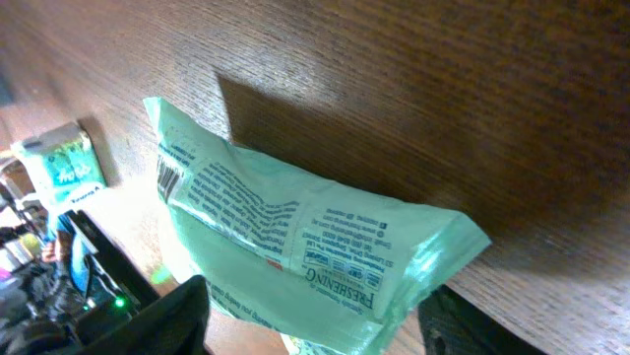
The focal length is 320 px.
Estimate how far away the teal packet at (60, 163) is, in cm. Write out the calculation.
Physical span ≈ 7.0 cm
Edges: (44, 133), (81, 201)
Span in pixels = sqrt((81 - 44)^2 + (201 - 133)^2) = 77 px
Distance from the camera = focal length * physical span / span in pixels = 320 * 7.0 / 77 = 29.1 cm
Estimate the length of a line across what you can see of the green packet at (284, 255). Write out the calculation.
Physical span ≈ 5.1 cm
Edges: (259, 323), (315, 176)
Span in pixels = sqrt((315 - 259)^2 + (323 - 176)^2) = 157 px
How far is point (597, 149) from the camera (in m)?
0.062
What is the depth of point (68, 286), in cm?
140.8
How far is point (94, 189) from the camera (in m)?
0.320
